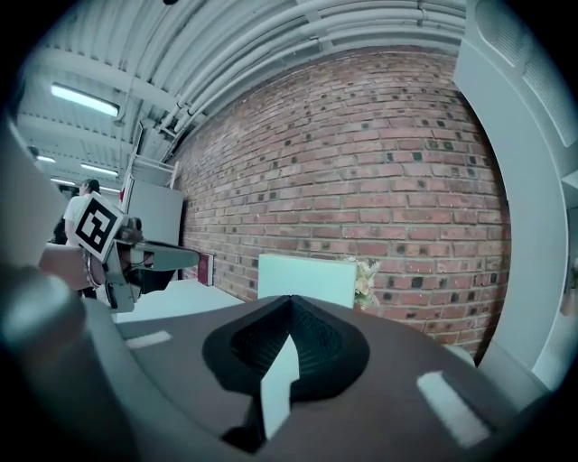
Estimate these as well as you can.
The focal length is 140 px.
Query: depth from camera for point 332,125
Report lengths in cm.
Result: Around 55.0 centimetres
Query: Please tell me the depth of point 261,266 as seen from the camera. Report lengths in cm.
Result: Around 34.9 centimetres
Query: Need to know the nearer one: point 199,183 or point 360,135.
Result: Point 360,135
Query: Is point 224,262 located more distant from the camera compared to point 409,217? Answer yes or no.
Result: Yes
Query: At what distance from the camera does point 185,157 appear in cm?
Result: Around 150.5 centimetres
